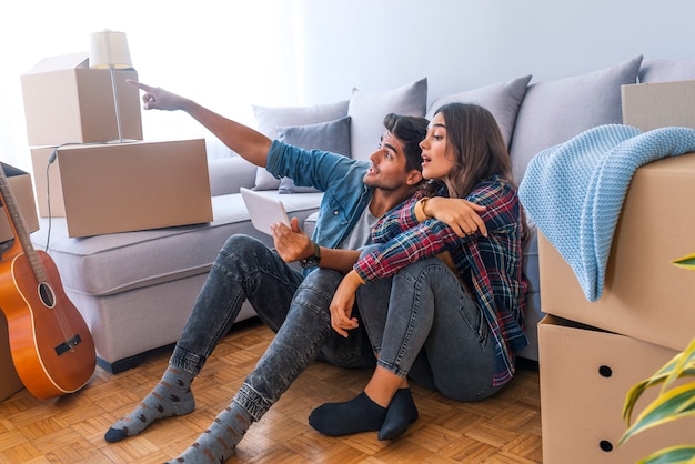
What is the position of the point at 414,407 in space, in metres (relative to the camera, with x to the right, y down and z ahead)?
(0.15, 0.39, 1.56)

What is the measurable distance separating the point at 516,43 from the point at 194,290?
59.8 inches

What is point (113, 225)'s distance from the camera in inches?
81.6

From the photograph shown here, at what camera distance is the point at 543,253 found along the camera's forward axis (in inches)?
45.0

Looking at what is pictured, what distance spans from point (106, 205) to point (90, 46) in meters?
0.56

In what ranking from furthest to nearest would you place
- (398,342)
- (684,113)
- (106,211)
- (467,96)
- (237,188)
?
(237,188) → (467,96) → (106,211) → (398,342) → (684,113)

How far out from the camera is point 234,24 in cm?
353

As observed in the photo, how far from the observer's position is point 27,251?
1.85 m

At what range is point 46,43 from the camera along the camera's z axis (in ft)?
9.64

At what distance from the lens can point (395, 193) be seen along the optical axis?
1.75 m

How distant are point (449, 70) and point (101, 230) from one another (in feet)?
5.22

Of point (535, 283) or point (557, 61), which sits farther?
point (557, 61)

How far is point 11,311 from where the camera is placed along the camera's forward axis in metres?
1.80

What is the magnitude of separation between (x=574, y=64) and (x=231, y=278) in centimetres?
156

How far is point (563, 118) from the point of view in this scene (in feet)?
7.04

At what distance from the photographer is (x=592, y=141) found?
3.54ft

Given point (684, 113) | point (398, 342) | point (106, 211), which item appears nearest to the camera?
point (684, 113)

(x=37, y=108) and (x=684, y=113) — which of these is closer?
(x=684, y=113)

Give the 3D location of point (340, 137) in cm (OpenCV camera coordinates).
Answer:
(-3, -38, 280)

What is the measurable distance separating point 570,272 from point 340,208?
0.80 m

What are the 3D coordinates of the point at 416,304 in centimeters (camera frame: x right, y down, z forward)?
(15, 15, 146)

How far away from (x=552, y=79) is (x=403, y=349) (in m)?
1.51

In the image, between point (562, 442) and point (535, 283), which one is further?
point (535, 283)
